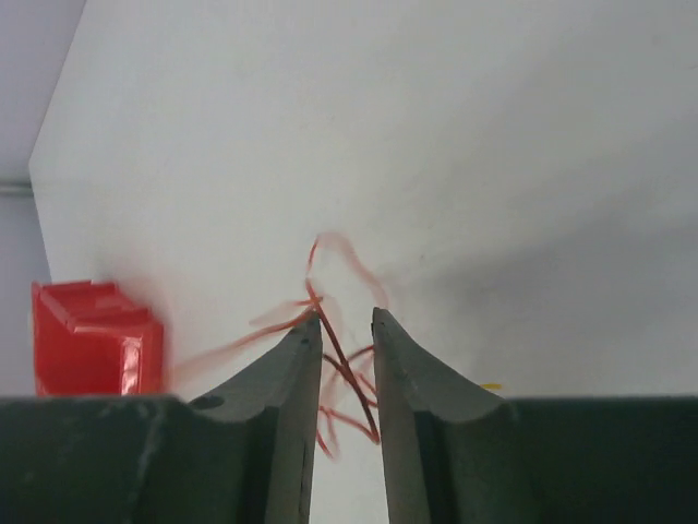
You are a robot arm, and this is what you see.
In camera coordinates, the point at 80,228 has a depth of 588 mm.
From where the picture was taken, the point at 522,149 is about 184 mm away.
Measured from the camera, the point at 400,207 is 229 mm away.
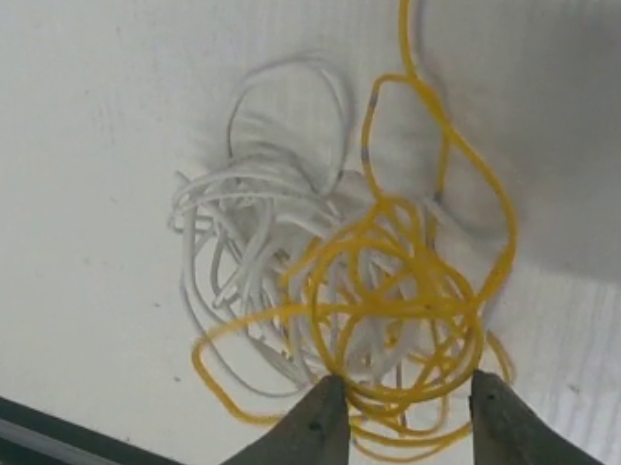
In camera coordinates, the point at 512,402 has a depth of 118 mm.
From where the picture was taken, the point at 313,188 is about 189 mm away.
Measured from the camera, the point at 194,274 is 223 mm away.
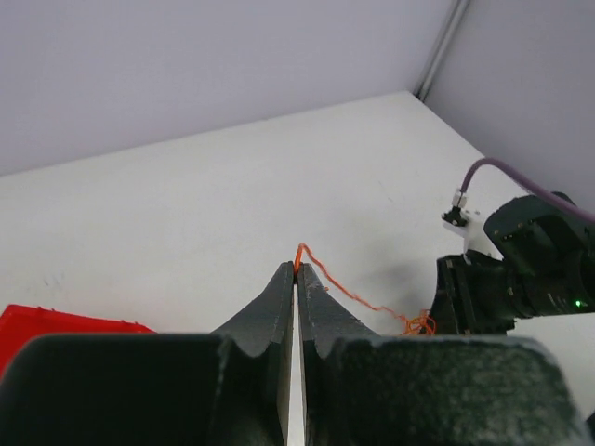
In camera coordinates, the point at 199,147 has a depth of 672 mm.
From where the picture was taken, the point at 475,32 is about 776 mm away.
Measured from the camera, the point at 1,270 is 469 mm away.
